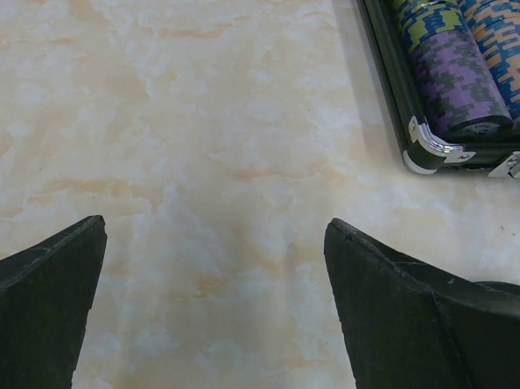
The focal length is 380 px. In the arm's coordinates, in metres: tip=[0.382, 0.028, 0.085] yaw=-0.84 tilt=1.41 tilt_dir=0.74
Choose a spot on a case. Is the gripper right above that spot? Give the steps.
Case: at (517, 153)
Spot straight below the gripper: (212, 278)
Gap right in the picture ≈ 0.165 m
Gap up in the picture ≈ 0.056 m
Picture right, in the arm's axes = (cos(yaw), sin(yaw)) = (cos(-0.84), sin(-0.84)) = (0.667, -0.745)
Picture up, in the arm's axes = (-sin(yaw), cos(yaw)) = (0.745, 0.667)
Move = gap right × picture right + gap up × picture up = 0.165 × (0.667, -0.745) + 0.056 × (0.745, 0.667) = (0.152, -0.086) m
Goal = tip + move = (0.382, 0.028) + (0.152, -0.086) = (0.534, -0.058) m
Distance to move = √(0.152² + (-0.086)²) = 0.175 m
Lined up (within 0.02 m)? 0.175 ≥ 0.02, so no
